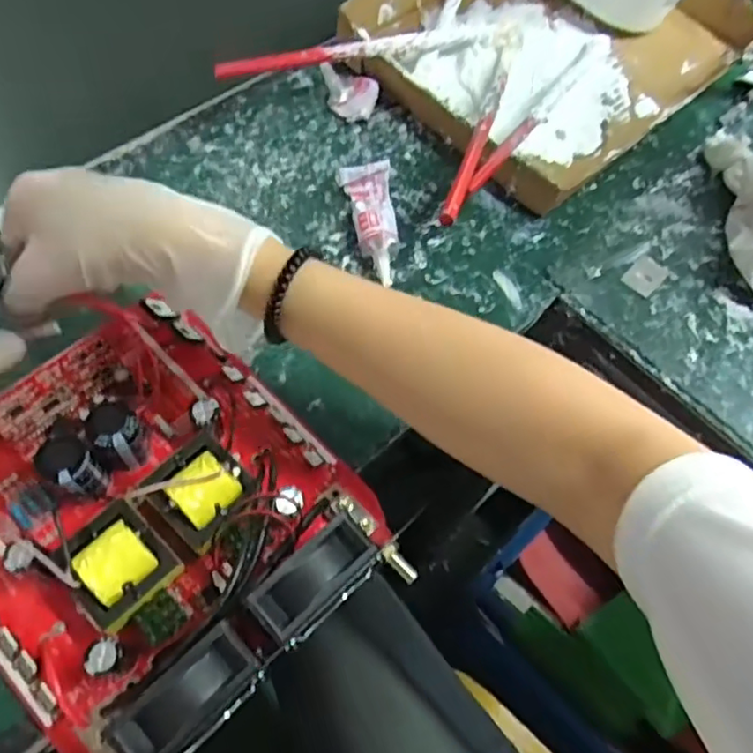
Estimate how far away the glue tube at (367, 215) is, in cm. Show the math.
Edges: (363, 164), (384, 286)
Real size ≈ 8.3 cm
Apparent size = √((384 - 363)² + (286 - 164)²) = 124 px
Focal length ≈ 630 px
Distance = focal length × real size / apparent size = 630 × 8.3 / 124 = 42.2 cm
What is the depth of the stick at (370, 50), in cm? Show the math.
Edges: (213, 73), (495, 30)
Real size ≈ 20.2 cm
Apparent size = √((495 - 213)² + (73 - 30)²) = 285 px
Distance = focal length × real size / apparent size = 630 × 20.2 / 285 = 44.7 cm
